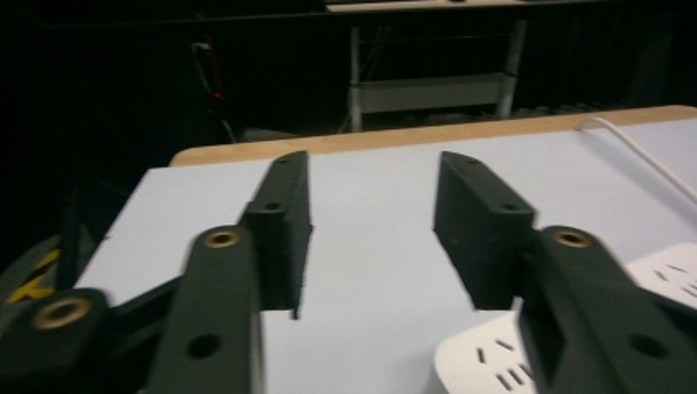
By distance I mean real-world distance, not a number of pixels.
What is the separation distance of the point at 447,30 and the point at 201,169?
1870 mm

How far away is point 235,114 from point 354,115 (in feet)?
2.302

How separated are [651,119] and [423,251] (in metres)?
0.500

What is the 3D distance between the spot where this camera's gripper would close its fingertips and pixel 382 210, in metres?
0.208

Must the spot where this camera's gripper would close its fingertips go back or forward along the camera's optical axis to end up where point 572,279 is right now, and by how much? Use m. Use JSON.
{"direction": "back", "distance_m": 0.050}

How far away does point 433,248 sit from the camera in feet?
0.899

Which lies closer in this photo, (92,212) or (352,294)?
(352,294)

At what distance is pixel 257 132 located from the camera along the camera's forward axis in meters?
2.011

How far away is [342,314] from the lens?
0.223 m

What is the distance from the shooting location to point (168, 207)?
0.332 metres

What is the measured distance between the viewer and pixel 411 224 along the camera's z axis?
0.987 feet

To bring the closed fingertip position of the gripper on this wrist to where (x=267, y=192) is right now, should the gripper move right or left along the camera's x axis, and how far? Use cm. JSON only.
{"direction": "left", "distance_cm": 3.0}

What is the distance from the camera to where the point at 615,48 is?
216.1 centimetres

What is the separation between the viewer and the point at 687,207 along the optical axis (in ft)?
1.002

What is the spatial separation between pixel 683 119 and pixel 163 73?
4.998 ft

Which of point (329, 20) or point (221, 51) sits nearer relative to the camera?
point (329, 20)

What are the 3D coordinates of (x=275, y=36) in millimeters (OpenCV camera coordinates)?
(-353, -788, 1752)

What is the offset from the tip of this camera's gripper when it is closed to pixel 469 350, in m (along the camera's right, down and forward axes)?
(0.046, 0.065, 0.052)

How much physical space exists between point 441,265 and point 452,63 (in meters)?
1.959

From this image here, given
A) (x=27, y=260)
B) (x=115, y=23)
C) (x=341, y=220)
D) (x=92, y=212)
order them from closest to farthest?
(x=341, y=220), (x=115, y=23), (x=92, y=212), (x=27, y=260)

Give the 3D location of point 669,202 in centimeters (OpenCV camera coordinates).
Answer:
(28.6, 0.6, 31.3)

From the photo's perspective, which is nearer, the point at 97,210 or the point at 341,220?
the point at 341,220

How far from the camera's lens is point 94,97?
1176mm

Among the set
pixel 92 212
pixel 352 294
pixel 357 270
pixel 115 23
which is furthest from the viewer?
pixel 92 212

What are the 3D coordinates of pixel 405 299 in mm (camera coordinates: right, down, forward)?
(38, 68, 232)

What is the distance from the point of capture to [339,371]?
190 millimetres

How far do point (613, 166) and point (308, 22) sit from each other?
907 mm
